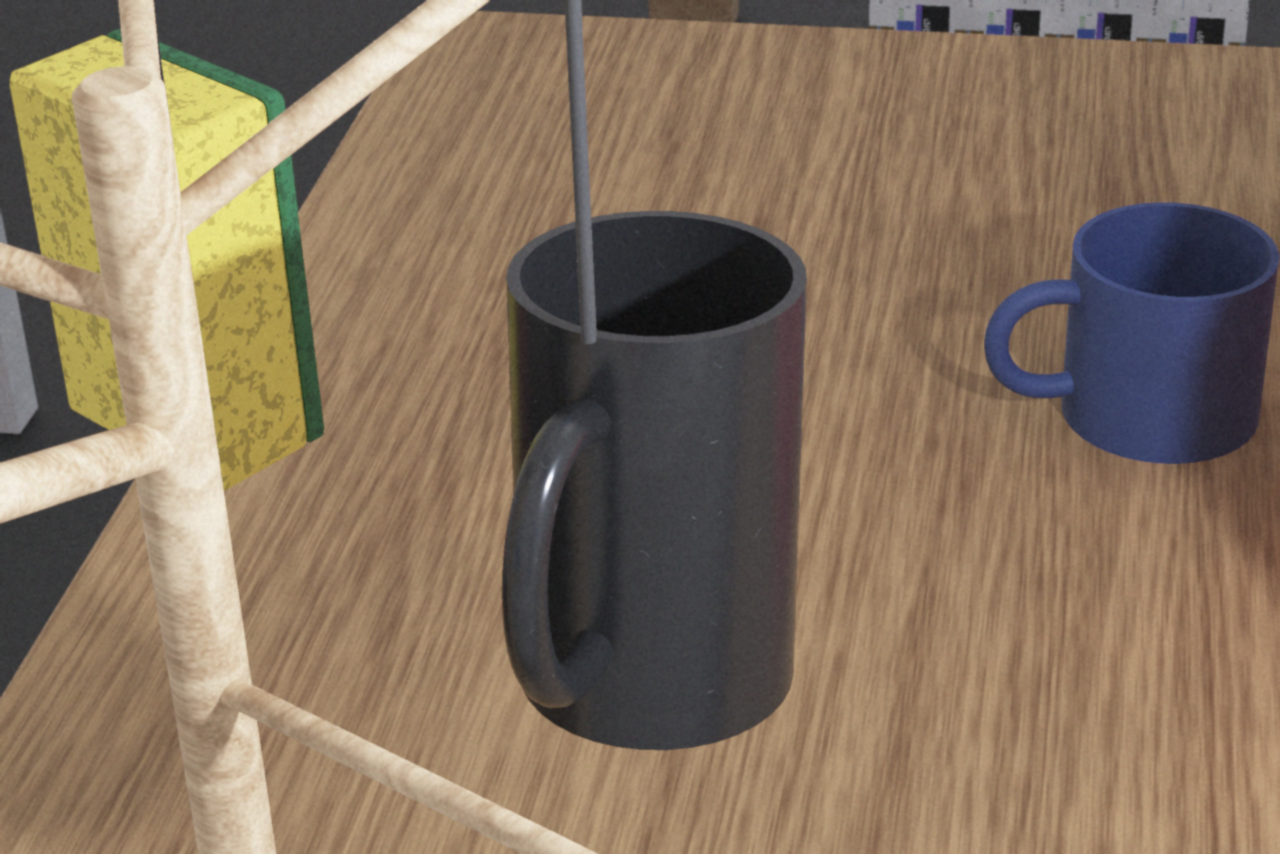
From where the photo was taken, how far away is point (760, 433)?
0.560 meters

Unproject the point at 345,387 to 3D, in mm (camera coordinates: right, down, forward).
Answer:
(-126, -17, 1079)

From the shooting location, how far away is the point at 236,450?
28.29 inches

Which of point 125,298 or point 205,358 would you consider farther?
point 205,358

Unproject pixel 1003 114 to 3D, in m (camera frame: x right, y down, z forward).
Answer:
(0.184, -0.159, 1.280)

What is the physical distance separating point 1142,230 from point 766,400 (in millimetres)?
522

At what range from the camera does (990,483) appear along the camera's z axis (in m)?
1.004

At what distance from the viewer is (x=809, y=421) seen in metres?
1.046

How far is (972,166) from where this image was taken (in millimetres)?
1234

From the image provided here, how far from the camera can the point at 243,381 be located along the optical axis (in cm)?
71.1

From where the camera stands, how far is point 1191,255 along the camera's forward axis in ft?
3.428

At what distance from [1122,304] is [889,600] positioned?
6.00 inches

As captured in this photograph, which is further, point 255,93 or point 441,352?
point 441,352

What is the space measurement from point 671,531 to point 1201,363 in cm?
47.7

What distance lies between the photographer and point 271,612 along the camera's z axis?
0.947m

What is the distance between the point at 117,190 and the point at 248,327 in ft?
0.796

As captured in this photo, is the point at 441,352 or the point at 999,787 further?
the point at 441,352
